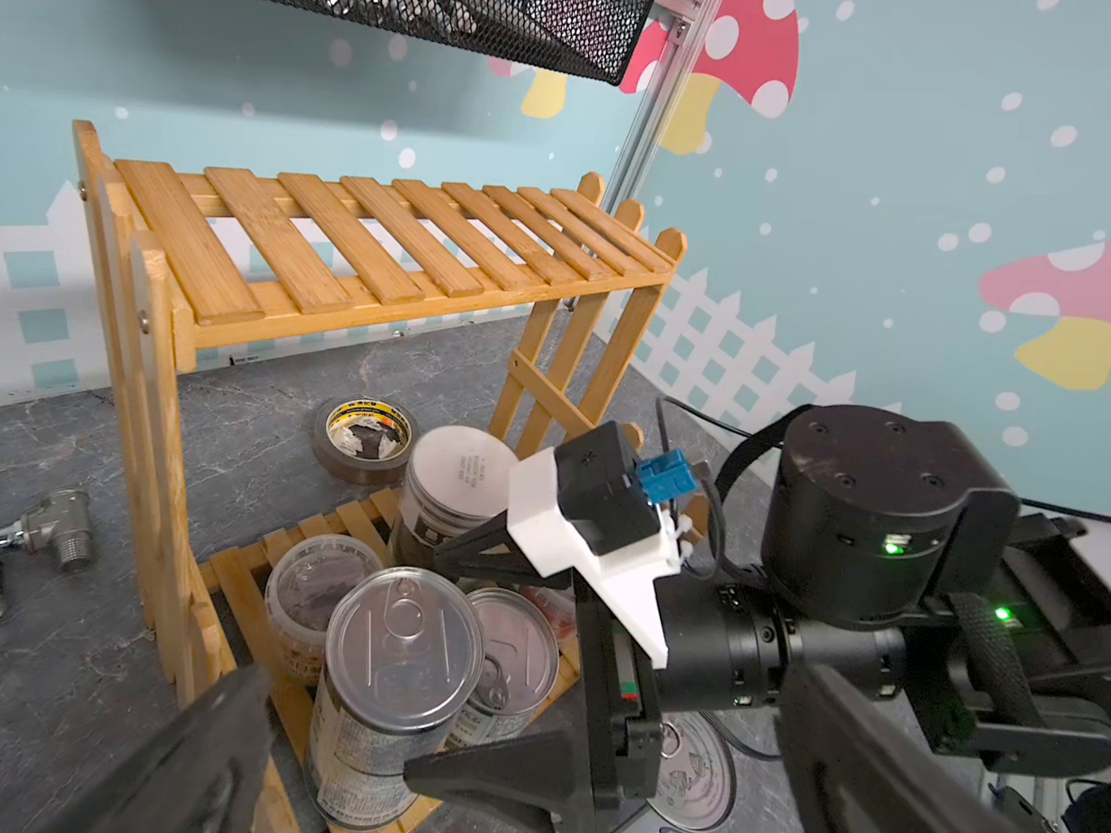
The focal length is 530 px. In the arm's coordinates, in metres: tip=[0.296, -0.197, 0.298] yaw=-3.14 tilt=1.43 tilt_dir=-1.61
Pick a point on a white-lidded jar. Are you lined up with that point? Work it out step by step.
White-lidded jar: at (328, 562)
Going straight down, the gripper lands: below the image
Gap right in the image ~ -0.064 m
Gap up in the image ~ 0.166 m
Image right, in the arm's axes = (cos(yaw), sin(yaw)) = (cos(-3.14), sin(-3.14)) = (-1.000, -0.002)
Image up, in the arm's axes = (-sin(yaw), cos(yaw)) = (0.002, -1.000)
Move = gap right * image right + gap up * image up = -0.064 * (-1.000, -0.002) + 0.166 * (0.002, -1.000) = (0.064, -0.166) m
Goal = tip + move = (0.296, -0.197) + (0.064, -0.166) = (0.360, -0.363) m
Length of the move = sqrt(0.064**2 + (-0.166)**2) = 0.178 m
Lined up (within 0.02 m)? 0.178 >= 0.02, so no
